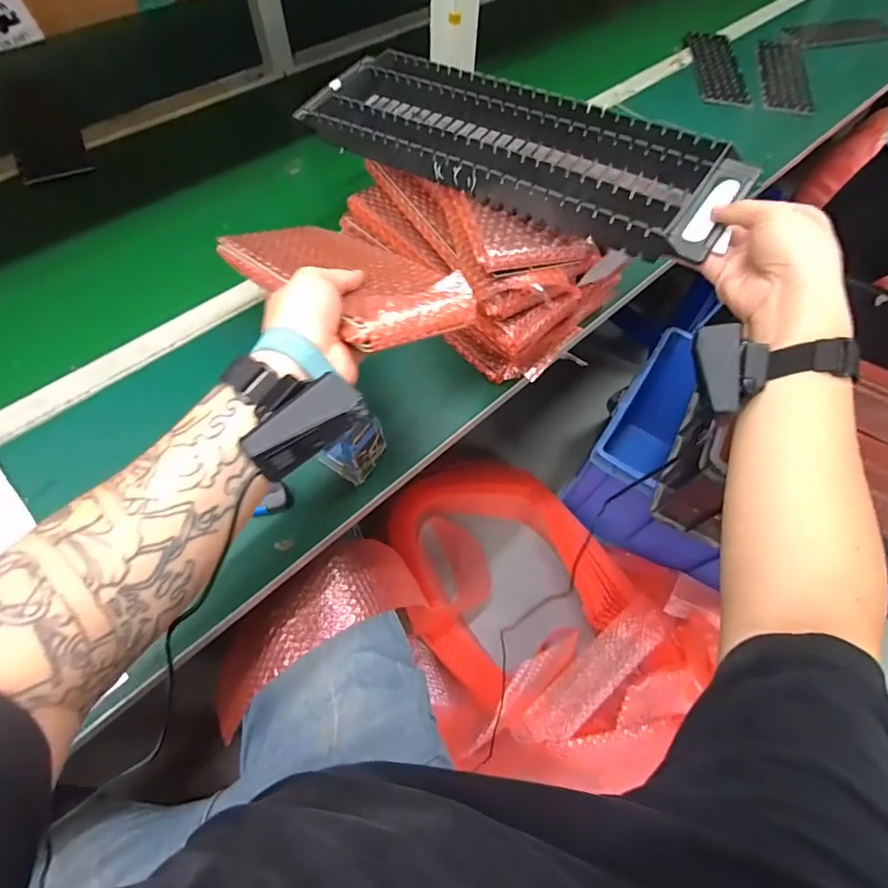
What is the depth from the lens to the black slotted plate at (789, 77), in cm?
96.1
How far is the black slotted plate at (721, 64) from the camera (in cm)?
96.2
